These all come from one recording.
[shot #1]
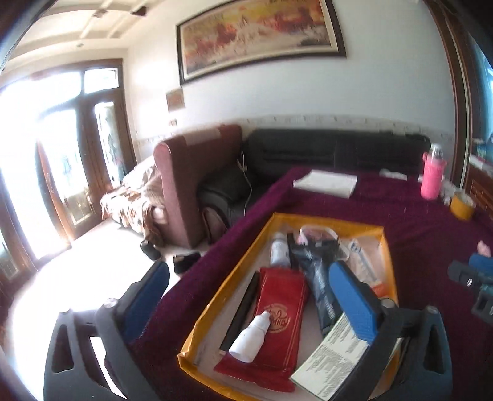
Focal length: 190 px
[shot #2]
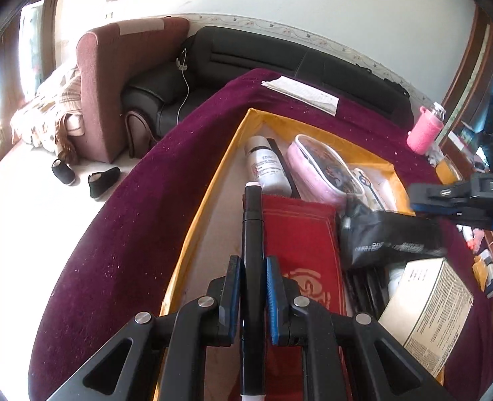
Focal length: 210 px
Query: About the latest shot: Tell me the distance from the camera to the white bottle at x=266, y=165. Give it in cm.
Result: About 17.9 cm
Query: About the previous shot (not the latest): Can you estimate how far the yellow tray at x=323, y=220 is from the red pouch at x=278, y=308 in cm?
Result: About 20.5 cm
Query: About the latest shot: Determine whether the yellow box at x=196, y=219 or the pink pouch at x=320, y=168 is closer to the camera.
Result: The yellow box
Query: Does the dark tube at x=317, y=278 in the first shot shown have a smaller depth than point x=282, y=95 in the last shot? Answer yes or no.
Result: Yes
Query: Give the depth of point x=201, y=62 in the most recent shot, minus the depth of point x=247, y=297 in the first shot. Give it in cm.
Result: 93.1 cm
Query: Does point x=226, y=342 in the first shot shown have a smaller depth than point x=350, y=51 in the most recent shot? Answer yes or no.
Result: Yes
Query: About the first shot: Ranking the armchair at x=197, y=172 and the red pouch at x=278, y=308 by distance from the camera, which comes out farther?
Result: The armchair
